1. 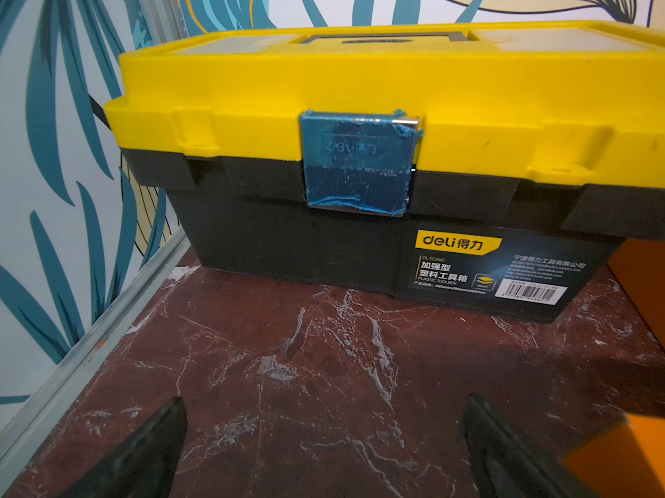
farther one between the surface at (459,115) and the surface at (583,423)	the surface at (583,423)
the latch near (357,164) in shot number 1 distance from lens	16.3cm
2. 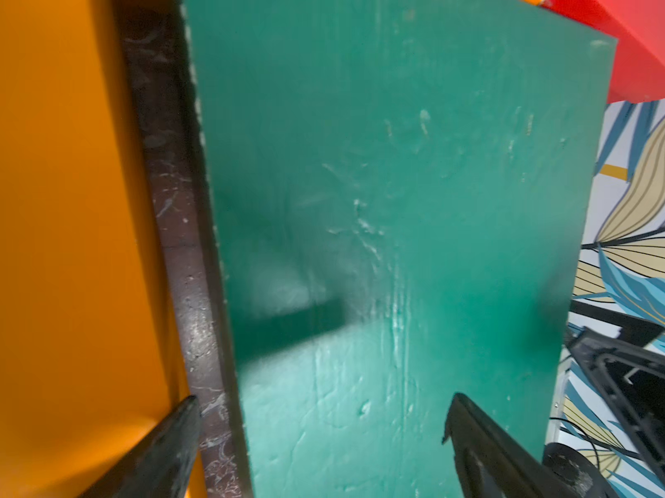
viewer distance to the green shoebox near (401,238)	12.0cm
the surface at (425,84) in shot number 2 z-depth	10.9cm
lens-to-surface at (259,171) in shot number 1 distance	18.1cm
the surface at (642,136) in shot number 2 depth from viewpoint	44.7cm
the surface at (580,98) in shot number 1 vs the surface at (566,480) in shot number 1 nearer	the surface at (566,480) in shot number 1
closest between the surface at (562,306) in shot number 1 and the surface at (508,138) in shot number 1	the surface at (508,138) in shot number 1
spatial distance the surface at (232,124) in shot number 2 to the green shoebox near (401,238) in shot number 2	7.7cm
